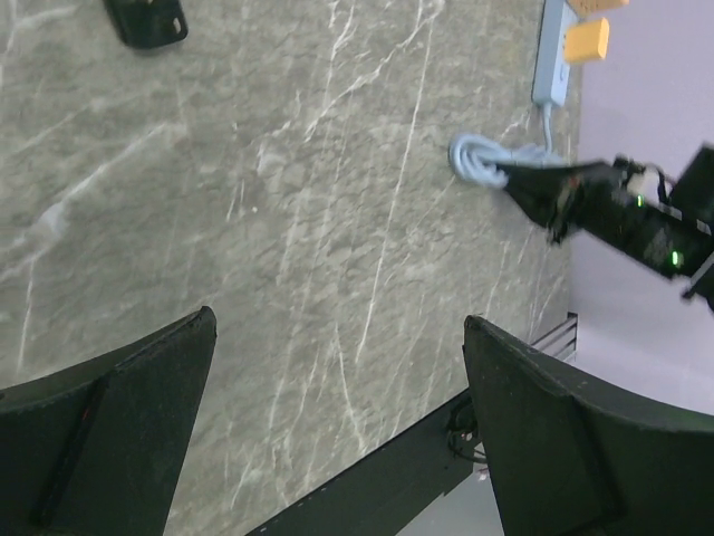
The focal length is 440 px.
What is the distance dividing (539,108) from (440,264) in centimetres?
28.3

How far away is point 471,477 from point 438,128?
455 mm

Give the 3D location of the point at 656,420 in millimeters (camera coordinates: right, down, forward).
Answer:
(45, 22, 65)

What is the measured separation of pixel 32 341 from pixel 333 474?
0.907 feet

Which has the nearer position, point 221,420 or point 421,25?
point 221,420

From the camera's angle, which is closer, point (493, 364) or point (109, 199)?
point (493, 364)

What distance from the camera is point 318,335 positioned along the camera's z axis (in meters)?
0.37

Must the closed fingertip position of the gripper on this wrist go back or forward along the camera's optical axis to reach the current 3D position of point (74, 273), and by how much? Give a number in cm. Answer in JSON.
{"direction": "forward", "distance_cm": 8.9}

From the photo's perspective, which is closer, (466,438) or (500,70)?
(500,70)

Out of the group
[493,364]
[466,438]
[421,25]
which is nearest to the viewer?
[493,364]

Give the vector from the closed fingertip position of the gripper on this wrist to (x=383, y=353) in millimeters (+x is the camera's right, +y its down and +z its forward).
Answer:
(33, 63, 280)

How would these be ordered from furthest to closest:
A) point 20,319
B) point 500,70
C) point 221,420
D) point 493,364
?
point 500,70 > point 221,420 > point 20,319 > point 493,364

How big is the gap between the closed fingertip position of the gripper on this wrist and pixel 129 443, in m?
0.07

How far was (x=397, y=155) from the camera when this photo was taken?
403 millimetres

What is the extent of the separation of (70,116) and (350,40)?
0.21m

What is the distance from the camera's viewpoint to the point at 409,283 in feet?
1.45

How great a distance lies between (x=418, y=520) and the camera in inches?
20.17

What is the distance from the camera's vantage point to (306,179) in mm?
337

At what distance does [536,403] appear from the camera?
0.09 m

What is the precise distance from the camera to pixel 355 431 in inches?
16.42

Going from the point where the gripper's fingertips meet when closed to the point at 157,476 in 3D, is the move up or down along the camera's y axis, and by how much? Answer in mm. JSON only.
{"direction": "down", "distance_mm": 33}

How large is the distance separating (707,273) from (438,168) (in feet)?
0.83

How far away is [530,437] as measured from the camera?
92 millimetres

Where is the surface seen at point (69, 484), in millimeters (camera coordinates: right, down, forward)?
(-49, 37, 74)

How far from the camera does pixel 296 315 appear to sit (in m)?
0.35

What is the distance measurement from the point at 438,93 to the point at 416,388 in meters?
0.31

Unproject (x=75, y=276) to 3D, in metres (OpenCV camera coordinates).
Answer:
(-0.155, 0.003, 0.239)
